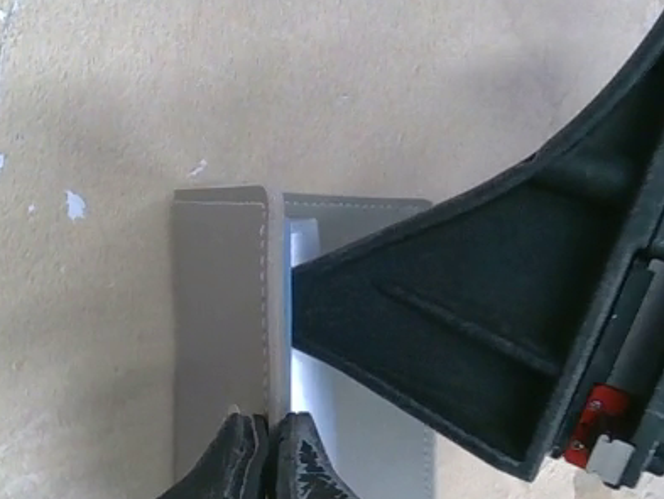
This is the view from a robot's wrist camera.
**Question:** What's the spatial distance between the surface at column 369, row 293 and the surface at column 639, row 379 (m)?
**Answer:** Roughly 0.062m

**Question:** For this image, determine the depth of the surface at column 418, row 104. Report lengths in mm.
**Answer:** Roughly 253mm

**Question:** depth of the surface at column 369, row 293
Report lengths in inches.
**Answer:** Roughly 6.8in

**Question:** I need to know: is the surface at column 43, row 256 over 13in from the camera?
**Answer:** No

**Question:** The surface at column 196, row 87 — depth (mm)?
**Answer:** Roughly 205mm

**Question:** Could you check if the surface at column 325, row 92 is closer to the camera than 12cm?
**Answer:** No

